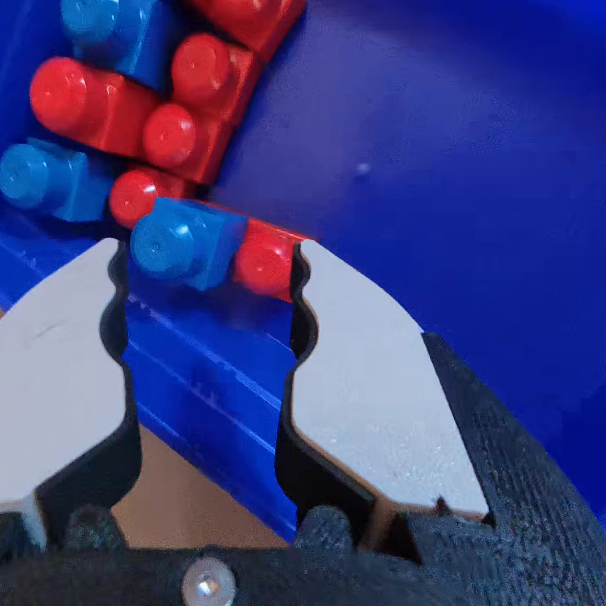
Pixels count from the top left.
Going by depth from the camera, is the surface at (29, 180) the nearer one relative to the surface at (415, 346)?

no

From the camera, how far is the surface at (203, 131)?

approx. 20.2 cm

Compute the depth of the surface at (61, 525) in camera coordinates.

approx. 6.2 cm

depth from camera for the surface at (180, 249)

approx. 15.9 cm

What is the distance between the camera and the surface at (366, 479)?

approx. 7.0 cm

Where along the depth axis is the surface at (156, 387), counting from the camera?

approx. 15.9 cm

